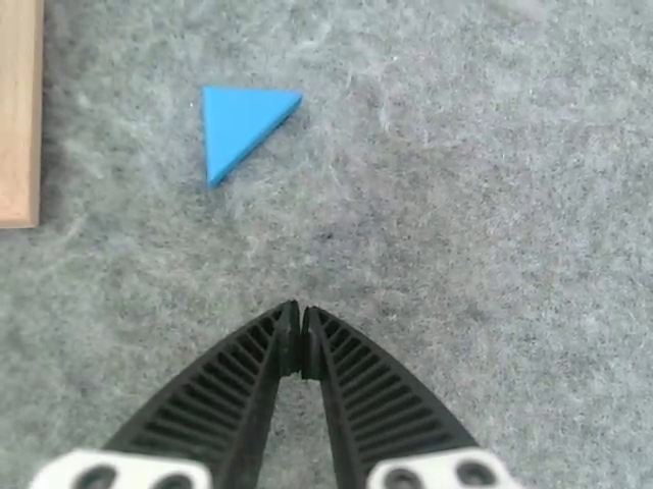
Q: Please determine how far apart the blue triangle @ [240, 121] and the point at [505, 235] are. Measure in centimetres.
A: 12cm
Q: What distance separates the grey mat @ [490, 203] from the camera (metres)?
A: 0.19m
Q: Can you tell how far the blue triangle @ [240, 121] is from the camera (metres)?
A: 0.16m
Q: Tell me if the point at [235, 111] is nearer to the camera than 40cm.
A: Yep
